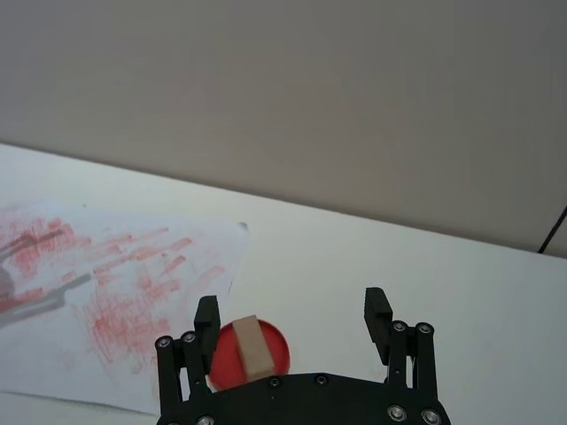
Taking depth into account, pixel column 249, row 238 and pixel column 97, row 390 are 19.2 cm apart.
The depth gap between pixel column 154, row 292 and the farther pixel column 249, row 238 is 6.1 cm.
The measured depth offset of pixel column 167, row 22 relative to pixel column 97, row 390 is 8.6 cm.
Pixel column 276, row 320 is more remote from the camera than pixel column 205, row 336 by 15.9 cm.
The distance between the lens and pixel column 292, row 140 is 37.6 cm.
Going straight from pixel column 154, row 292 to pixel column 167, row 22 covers 25.9 cm.
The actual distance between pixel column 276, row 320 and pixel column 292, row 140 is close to 18.6 cm.
